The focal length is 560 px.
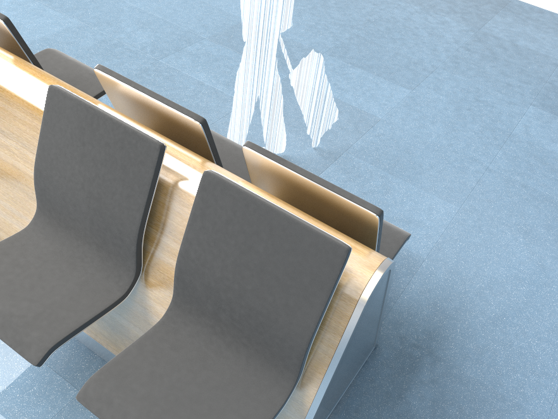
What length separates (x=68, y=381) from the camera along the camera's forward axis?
2.05 m

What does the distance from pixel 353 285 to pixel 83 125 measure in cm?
100

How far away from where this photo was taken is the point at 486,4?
17.8 ft

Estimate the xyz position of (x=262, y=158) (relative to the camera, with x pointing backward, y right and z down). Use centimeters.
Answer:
(-173, -5, -16)

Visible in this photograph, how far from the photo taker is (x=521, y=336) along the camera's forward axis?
2450 mm

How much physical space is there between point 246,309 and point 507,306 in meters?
1.48

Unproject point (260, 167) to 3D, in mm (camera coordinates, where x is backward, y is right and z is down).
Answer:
(-1791, -57, -134)

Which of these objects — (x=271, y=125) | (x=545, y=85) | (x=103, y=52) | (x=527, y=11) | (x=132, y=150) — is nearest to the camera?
(x=132, y=150)

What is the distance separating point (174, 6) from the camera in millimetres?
4501

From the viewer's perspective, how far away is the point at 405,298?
2.53 meters

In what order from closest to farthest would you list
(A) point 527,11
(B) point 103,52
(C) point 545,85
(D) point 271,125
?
(D) point 271,125 → (B) point 103,52 → (C) point 545,85 → (A) point 527,11

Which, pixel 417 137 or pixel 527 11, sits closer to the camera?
pixel 417 137

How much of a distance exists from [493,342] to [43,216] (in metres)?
1.90

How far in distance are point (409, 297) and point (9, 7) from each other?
11.6 feet

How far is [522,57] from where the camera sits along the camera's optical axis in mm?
4621

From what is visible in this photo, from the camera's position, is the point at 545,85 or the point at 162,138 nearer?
the point at 162,138

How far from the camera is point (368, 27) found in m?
4.67

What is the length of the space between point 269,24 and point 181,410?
1.78 m

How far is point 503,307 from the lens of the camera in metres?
2.56

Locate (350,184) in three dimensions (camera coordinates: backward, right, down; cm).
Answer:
(-310, 39, -14)

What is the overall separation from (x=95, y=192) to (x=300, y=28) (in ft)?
10.1

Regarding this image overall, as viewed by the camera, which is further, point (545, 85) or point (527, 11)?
point (527, 11)

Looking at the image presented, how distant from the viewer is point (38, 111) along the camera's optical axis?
2.00 m
